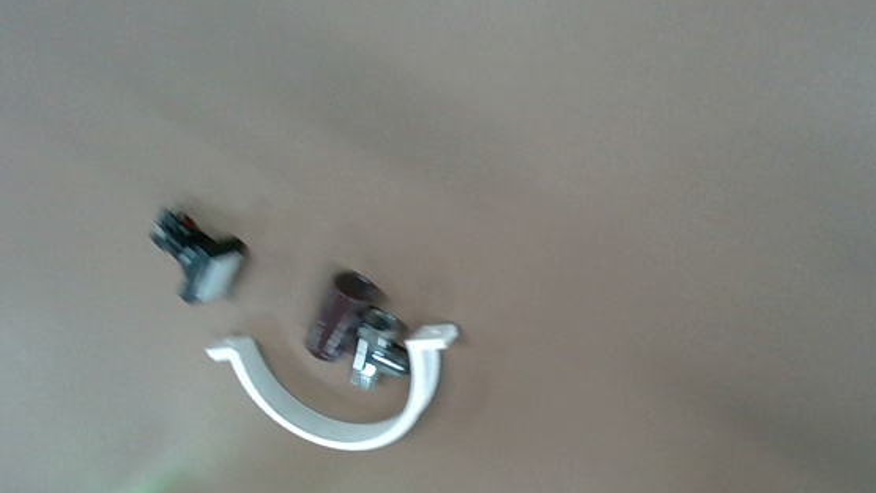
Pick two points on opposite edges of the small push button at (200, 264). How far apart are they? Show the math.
Physical span ≈ 6.1 cm
Edge pixels: (153, 242), (234, 281)
Span in the image = √((234 - 153)² + (281 - 242)²) = 90 px
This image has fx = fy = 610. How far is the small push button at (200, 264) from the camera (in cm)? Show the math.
Distance = focal length · physical span / span in the image = 610 · 6.1 / 90 = 41.3 cm
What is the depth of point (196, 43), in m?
0.38
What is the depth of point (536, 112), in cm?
34.1
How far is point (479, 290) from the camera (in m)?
0.40
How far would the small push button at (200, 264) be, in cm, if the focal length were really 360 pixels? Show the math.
Distance = focal length · physical span / span in the image = 360 · 6.1 / 90 = 24.4 cm
